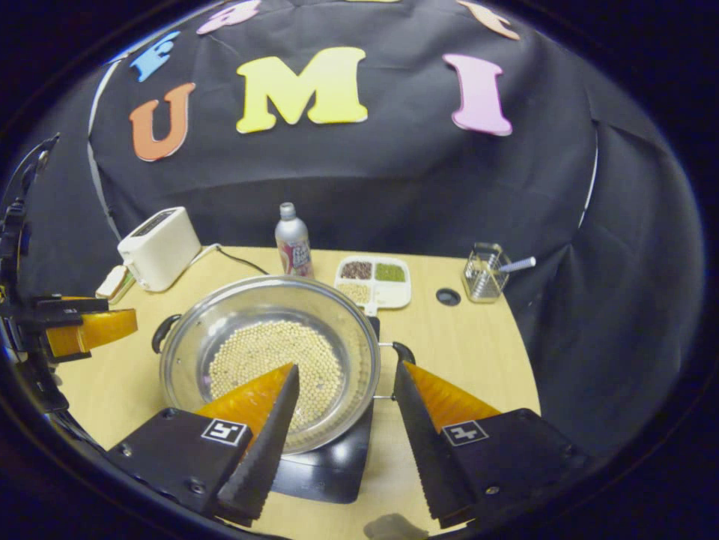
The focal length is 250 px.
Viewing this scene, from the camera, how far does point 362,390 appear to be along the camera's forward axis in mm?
228

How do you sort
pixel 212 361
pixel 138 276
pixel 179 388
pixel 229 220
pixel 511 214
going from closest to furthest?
pixel 179 388 → pixel 212 361 → pixel 138 276 → pixel 511 214 → pixel 229 220

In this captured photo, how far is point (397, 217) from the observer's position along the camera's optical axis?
2.136 ft

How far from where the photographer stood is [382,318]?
437 millimetres

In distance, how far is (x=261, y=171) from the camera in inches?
22.70

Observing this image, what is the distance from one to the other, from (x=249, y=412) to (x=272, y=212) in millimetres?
671

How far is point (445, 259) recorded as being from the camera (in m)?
0.600

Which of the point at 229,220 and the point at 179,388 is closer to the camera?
the point at 179,388

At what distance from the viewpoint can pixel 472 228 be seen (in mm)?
647

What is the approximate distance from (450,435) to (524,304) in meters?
1.025

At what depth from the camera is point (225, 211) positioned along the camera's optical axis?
2.167 feet

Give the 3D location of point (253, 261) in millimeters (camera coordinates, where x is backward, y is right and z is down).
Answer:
(-607, -284, -28)

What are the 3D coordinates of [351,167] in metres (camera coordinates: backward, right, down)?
(-0.566, -0.017, -0.295)

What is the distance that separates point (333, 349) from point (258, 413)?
0.774ft

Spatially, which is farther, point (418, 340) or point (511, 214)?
point (511, 214)

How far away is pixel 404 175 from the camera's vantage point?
56.7 centimetres

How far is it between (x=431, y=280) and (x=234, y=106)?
0.733 m

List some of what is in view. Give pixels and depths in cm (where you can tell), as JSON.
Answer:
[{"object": "black induction cooktop", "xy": [332, 473]}, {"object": "steel pot", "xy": [344, 330], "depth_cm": 30.7}]
